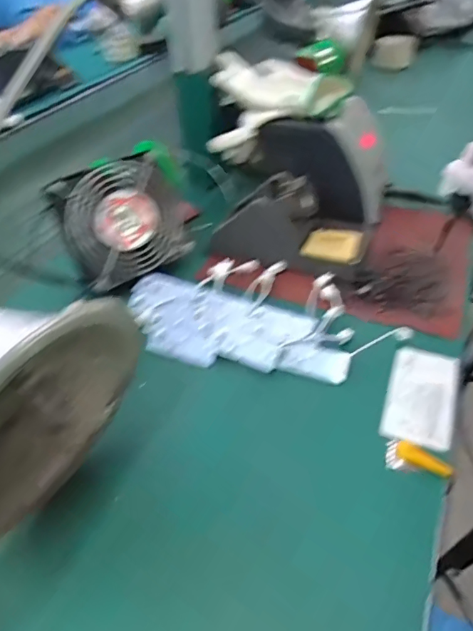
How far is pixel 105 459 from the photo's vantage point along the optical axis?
405 mm

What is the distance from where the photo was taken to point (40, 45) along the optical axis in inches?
18.92

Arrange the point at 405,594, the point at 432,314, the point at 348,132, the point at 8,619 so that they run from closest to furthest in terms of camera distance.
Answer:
the point at 8,619 < the point at 405,594 < the point at 432,314 < the point at 348,132

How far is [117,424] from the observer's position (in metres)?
0.421

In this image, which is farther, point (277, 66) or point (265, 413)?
point (277, 66)

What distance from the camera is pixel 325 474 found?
417 mm

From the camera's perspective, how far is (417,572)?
382 mm

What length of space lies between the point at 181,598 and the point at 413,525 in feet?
0.626

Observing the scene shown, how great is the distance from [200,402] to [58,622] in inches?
7.40

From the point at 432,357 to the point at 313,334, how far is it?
109mm

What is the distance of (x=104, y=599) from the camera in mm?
351

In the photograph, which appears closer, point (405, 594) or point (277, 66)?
point (405, 594)

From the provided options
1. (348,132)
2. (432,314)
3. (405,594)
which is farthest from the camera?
(348,132)

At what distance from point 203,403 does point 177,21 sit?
1.514ft

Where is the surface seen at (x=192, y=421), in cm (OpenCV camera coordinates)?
(-3.9, 9.4, 43.2)

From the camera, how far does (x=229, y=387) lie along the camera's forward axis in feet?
1.440

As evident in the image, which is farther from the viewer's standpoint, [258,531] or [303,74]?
[303,74]

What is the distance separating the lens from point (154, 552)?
15.08 inches

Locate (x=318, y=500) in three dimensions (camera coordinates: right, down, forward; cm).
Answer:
(6.9, 15.6, 41.3)

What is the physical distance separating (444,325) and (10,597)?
418 millimetres

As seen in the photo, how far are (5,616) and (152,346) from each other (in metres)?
0.229

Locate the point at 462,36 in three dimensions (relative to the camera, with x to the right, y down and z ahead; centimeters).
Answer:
(58.0, -71.6, 122.6)

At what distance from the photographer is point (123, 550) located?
0.375 m
